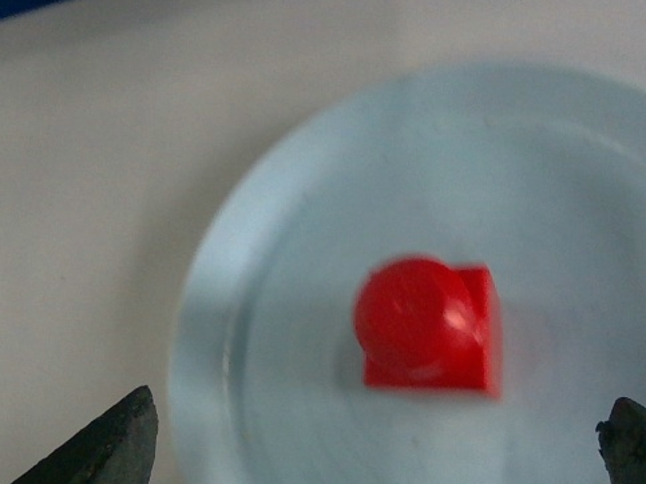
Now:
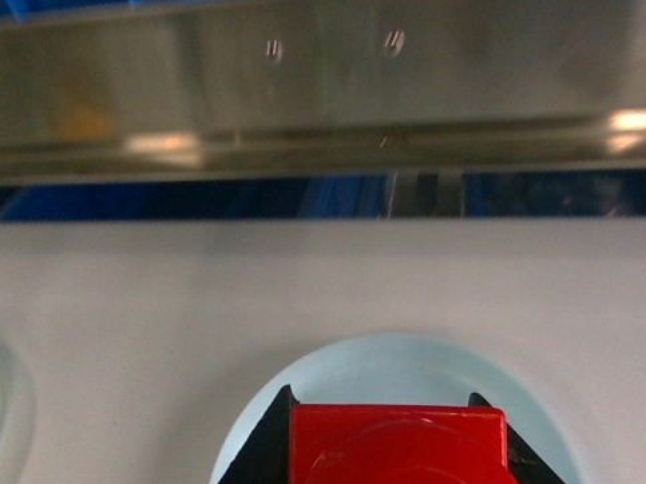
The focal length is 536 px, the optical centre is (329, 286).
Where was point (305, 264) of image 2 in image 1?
[292, 2]
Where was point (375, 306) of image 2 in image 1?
[404, 43]
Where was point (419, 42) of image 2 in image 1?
out of view
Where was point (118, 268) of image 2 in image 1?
[45, 70]
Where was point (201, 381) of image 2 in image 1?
[163, 204]
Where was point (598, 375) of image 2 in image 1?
out of view
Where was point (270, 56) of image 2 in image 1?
out of view
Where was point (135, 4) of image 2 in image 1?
out of view
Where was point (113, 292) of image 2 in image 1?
[42, 104]
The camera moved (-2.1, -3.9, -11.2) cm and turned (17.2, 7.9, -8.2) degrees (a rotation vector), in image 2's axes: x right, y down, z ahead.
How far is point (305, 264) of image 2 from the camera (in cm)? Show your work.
Same point in image 1: (292, 2)
Lens distortion: small
Corrected for the turn = (292, 2) rotated by (-17.2, -7.9, 8.2) degrees = (251, 175)
Parallax in y = 175 - 264 = -89 px
Pixels from centre = 175 - 286 = -111 px
Depth = (focal length * move down - pixels from centre * move ahead) / parallax = (536 * (-3.9) - (-111) * (-11.2)) / (-89) = (-2090.4 - 1243.2) / (-89) = -3333.6 / (-89) = 37.5 cm
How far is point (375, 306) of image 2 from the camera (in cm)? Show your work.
Same point in image 1: (404, 43)
Lens distortion: small
Corrected for the turn = (404, 43) rotated by (-17.2, -7.9, 8.2) degrees = (346, 226)
Parallax in y = 226 - 306 = -80 px
Pixels from centre = 226 - 286 = -60 px
Depth = (focal length * move down - pixels from centre * move ahead) / parallax = (536 * (-3.9) - (-60) * (-11.2)) / (-80) = (-2090.4 - 672) / (-80) = -2762.4 / (-80) = 34.5 cm
